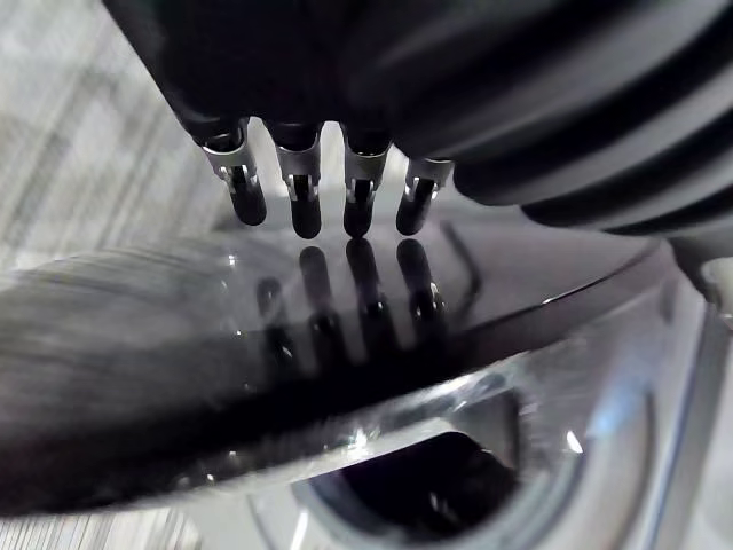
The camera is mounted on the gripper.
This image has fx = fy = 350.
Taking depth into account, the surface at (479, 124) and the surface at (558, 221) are 4.9 centimeters apart.
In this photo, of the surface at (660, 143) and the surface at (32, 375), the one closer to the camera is the surface at (660, 143).
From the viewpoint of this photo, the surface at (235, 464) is 14.2 centimeters away.
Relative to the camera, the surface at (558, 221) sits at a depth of 10.8 centimeters.
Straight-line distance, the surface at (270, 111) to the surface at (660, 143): 8.2 centimeters.
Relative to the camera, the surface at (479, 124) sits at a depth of 7.6 centimeters.
